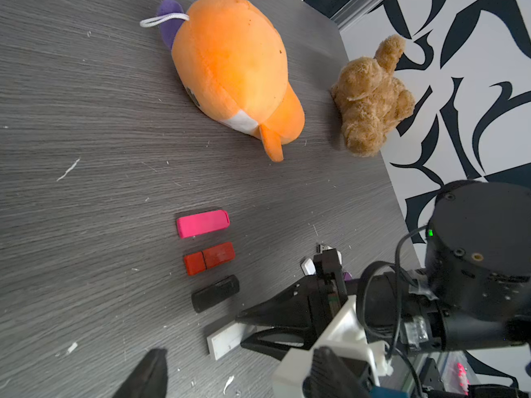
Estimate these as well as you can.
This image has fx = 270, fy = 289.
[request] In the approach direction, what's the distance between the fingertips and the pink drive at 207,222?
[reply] 170 mm
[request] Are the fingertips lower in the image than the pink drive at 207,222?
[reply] Yes
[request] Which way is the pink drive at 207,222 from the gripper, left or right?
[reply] Left
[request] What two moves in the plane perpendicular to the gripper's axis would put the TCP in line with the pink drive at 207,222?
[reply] 27 mm to the left and 41 mm down
